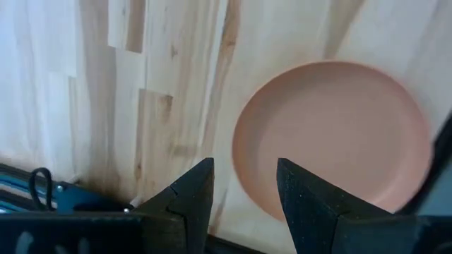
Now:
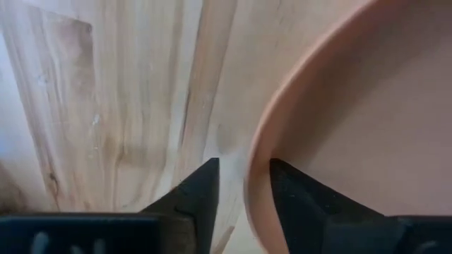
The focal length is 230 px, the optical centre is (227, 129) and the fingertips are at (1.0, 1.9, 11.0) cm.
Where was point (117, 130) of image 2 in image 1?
[176, 138]
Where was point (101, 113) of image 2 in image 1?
[170, 132]
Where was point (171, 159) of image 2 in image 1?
[198, 151]
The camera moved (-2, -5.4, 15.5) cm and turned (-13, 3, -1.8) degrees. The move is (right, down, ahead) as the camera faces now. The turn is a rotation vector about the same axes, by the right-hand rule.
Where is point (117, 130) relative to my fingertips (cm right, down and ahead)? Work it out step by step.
In image 1: (176, 138)
Lens distortion: small
With the camera's turn undone = (176, 138) rotated by (13, -3, 1.8) degrees = (163, 83)
Shift in y = 83 - 130 = -47 px
Pixels from centre = 83 - 129 = -46 px
Depth = (focal length * move down - pixels from centre * move ahead) / shift = (230 * (-5.4) - (-46) * 15.5) / (-47) = (-1242 - (-713)) / (-47) = -529 / (-47) = 11.3 cm
Right of the camera = (x - centre x) * depth / focal length = (117 - 227) * 11.3 / 230 = -5.4 cm
Down from the camera = (y - centre y) * depth / focal length = (130 - 129) * 11.3 / 230 = 0.0 cm
Offset = (right, down, depth) - fingertips = (-5.4, 0.0, 11.3) - (1.0, 1.9, 11.0) = (-6.4, -1.9, 0.3) cm
Between the fingers? no
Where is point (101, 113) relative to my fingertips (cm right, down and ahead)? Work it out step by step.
In image 1: (170, 132)
Lens distortion: small
With the camera's turn undone = (170, 132) rotated by (13, -3, 1.8) degrees = (156, 77)
Shift in x = 156 - 101 = 55 px
Pixels from centre = 156 - 227 = -71 px
Depth = (focal length * move right - pixels from centre * move ahead) / shift = (230 * (-2) - (-71) * 15.5) / 55 = (-460 - (-1100.5)) / 55 = 640.5 / 55 = 11.6 cm
Right of the camera = (x - centre x) * depth / focal length = (101 - 227) * 11.6 / 230 = -6.4 cm
Down from the camera = (y - centre y) * depth / focal length = (113 - 129) * 11.6 / 230 = -0.8 cm
Offset = (right, down, depth) - fingertips = (-6.4, -0.8, 11.6) - (1.0, 1.9, 11.0) = (-7.4, -2.7, 0.6) cm
Between the fingers? no
